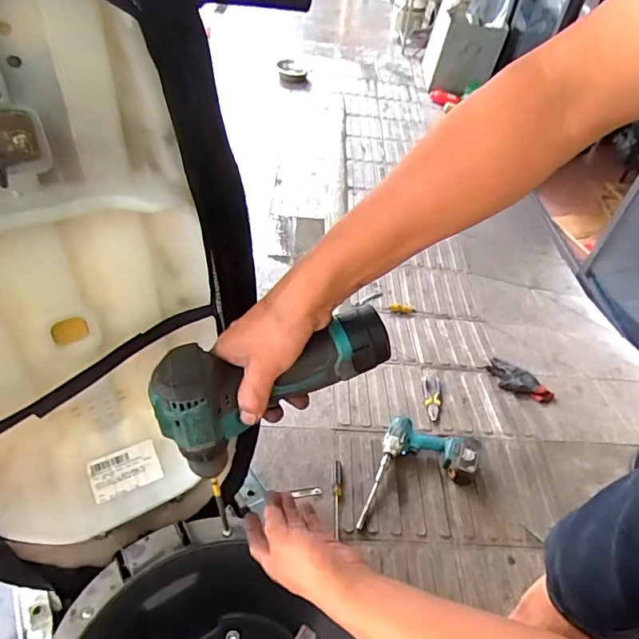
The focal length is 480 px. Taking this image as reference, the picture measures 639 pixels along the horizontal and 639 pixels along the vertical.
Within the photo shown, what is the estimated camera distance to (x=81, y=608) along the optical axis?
0.498m

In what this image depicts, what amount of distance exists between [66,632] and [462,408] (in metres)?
1.182

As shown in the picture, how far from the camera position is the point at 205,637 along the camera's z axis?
0.640 meters

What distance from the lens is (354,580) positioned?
406 mm

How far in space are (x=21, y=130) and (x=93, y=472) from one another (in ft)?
1.302

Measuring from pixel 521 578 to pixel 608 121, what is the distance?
3.582ft

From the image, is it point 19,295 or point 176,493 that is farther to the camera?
point 176,493

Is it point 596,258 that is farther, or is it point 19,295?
point 596,258

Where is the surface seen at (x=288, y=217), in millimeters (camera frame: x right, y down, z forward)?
(-140, -465, 2194)

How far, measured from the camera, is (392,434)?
1.279 meters

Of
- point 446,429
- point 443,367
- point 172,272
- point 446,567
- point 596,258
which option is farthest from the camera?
point 596,258

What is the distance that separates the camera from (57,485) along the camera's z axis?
0.541m

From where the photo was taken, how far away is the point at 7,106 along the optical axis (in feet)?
1.003

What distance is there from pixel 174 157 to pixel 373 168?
225.6 cm

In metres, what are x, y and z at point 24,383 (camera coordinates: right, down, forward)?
(-0.271, 0.058, 0.441)

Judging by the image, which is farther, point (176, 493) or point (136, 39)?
point (176, 493)

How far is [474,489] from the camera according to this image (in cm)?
124.8

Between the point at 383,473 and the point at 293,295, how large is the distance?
0.978 meters

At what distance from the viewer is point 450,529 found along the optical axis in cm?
118.5

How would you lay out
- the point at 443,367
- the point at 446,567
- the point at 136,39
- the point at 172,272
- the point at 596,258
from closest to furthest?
the point at 136,39 → the point at 172,272 → the point at 446,567 → the point at 443,367 → the point at 596,258

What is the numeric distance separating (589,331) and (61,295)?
76.58 inches

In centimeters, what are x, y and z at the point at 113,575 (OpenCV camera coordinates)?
(-22.2, 27.6, 51.8)

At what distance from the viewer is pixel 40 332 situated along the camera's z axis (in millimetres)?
424
